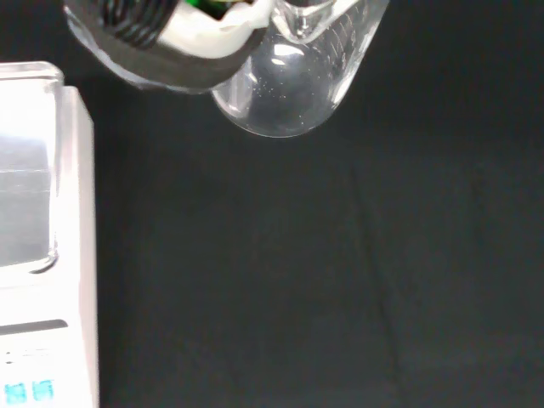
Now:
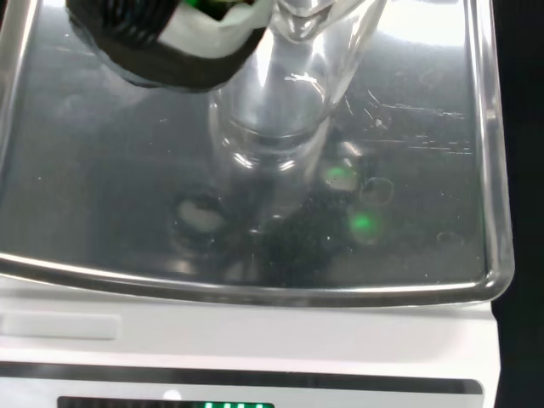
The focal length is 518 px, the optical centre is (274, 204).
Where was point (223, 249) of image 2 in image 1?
out of view
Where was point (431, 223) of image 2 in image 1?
[20, 233]
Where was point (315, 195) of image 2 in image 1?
out of view
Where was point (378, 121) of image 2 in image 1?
out of view
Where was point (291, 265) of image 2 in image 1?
out of view
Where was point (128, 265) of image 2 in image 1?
out of view
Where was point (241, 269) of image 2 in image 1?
out of view
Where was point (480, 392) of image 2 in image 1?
[64, 325]
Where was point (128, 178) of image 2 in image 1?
out of view
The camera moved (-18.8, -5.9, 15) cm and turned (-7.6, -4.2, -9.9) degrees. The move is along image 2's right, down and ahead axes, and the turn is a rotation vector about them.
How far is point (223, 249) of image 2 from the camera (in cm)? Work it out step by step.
Same point in image 1: out of view, so can't triangulate
Depth by eye ~ 18.1 cm
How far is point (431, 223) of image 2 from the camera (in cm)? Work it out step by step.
Same point in image 1: (20, 233)
Lens distortion: small
With the camera's turn undone = (20, 233) rotated by (7.6, 4.2, 9.9) degrees = (69, 125)
Shift in x = 69 - 431 = -362 px
Pixels from centre = 69 - 274 = -205 px
Depth = (focal length * move right - pixels from centre * move ahead) / shift = (518 * (-18.8) - (-205) * 15) / (-362) = (-9738.4 - (-3075)) / (-362) = -6663.4 / (-362) = 18.4 cm
